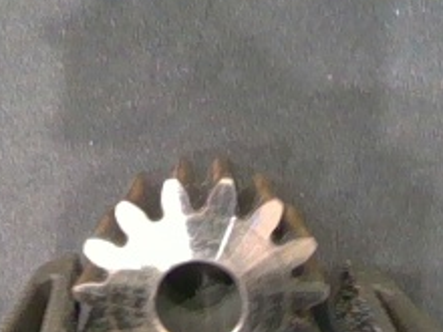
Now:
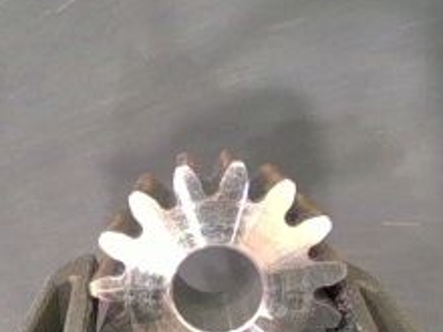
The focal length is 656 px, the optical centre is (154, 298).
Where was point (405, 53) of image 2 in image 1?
out of view
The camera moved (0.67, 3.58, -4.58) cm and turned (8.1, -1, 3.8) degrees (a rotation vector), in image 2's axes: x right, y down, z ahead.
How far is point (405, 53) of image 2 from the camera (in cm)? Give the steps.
Same point in image 1: out of view, so can't triangulate
Depth by eye ≈ 17.0 cm
